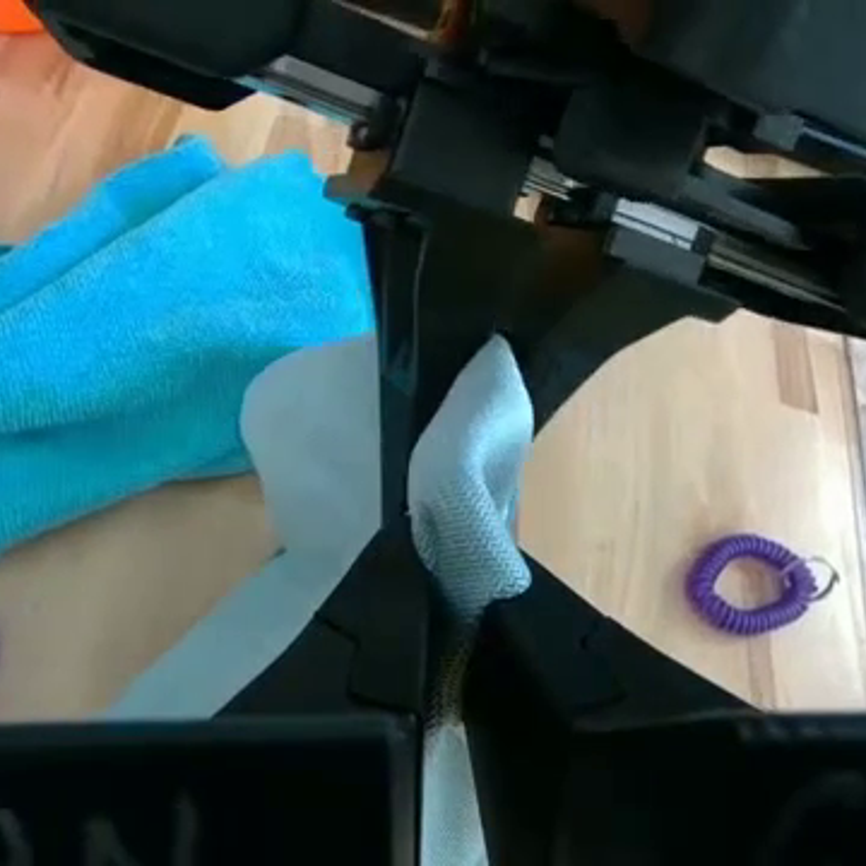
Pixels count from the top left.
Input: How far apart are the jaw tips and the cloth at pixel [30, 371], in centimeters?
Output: 18.1 cm
